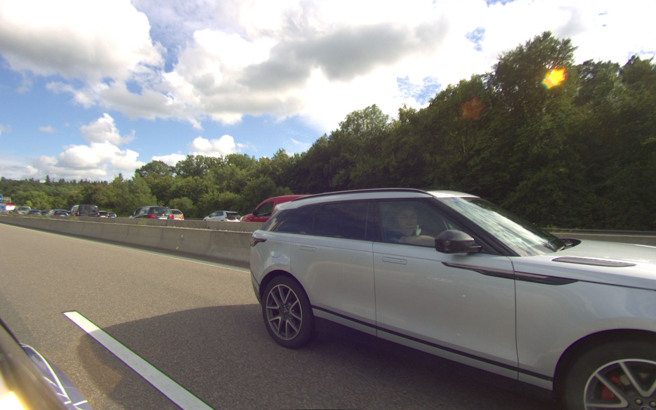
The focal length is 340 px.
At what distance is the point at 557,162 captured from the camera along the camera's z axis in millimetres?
33415

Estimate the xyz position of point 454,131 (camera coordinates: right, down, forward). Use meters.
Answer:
(16.68, -8.96, 43.14)

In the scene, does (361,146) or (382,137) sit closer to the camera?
(382,137)

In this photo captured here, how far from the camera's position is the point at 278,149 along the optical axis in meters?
72.0

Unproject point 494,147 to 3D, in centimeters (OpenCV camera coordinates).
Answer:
(1993, -641, 3969)

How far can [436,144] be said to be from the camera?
44430 mm

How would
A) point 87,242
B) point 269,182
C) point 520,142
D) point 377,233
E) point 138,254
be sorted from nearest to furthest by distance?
1. point 377,233
2. point 138,254
3. point 87,242
4. point 520,142
5. point 269,182

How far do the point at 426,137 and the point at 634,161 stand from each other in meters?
22.6

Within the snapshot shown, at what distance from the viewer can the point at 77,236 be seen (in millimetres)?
20003

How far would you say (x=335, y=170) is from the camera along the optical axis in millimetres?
58247

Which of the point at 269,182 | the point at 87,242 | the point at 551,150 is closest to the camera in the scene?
the point at 87,242

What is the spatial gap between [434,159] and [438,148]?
2271 mm

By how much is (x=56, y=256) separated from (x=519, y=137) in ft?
130

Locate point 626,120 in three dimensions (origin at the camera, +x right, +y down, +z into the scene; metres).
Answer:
(30.02, -8.03, 33.74)

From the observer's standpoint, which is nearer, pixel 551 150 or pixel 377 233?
pixel 377 233

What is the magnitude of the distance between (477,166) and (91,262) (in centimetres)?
3762

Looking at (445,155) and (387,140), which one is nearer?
(445,155)

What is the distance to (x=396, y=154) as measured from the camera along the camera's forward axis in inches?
1774

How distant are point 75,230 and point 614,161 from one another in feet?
149

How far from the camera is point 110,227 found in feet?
55.4

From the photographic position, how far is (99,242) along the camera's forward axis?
54.0 ft

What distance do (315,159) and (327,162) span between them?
2242 millimetres

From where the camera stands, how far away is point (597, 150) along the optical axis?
3604cm
